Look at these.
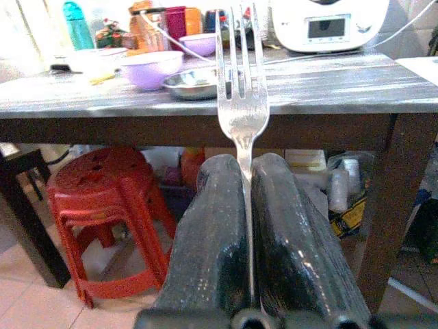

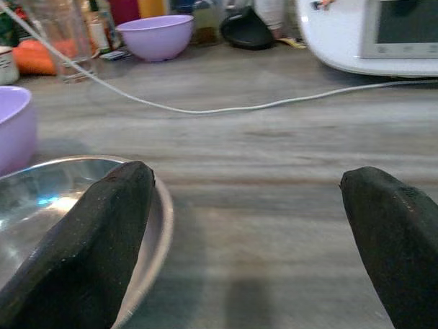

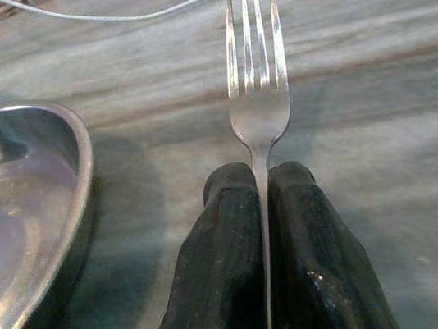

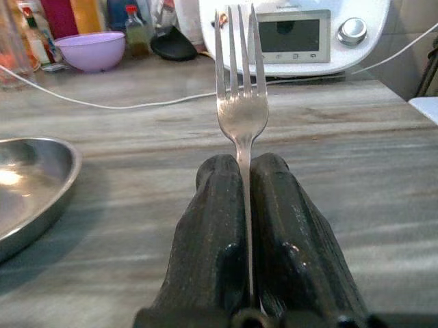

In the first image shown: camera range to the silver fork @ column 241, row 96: 12.6 cm
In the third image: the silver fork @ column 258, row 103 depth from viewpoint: 13.0 cm
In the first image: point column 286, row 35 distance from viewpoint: 75.3 cm
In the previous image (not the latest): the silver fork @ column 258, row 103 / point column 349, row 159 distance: 4.2 cm
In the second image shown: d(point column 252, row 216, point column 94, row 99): 29.2 cm
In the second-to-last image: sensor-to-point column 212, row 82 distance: 16.2 cm
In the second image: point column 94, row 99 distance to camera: 37.3 cm
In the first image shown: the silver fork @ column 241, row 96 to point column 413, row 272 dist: 110.8 cm
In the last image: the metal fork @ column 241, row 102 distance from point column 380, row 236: 11.3 cm
